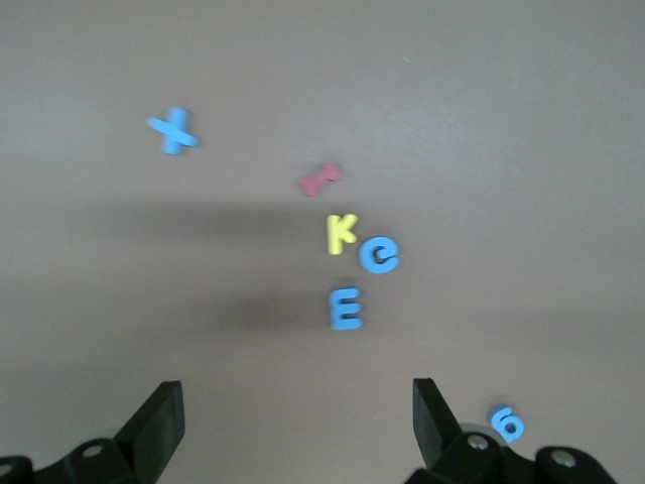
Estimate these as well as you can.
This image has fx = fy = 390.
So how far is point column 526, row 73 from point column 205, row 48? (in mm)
I'd say 257 mm.

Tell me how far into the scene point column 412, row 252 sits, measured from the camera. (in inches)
Estimated at 13.2 in.

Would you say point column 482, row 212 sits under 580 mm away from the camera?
yes

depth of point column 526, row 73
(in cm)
Looks like 30.6 cm.

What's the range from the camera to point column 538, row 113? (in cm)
Around 31.1 cm.

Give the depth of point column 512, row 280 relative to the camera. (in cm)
Roughly 33.5 cm from the viewpoint.

